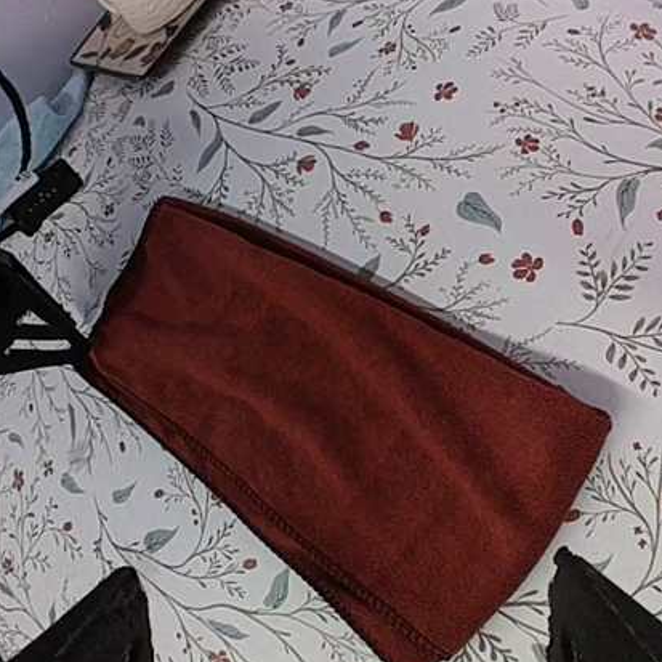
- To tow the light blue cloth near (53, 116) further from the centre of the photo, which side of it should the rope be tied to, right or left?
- left
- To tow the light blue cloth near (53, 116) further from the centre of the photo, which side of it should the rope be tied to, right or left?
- left
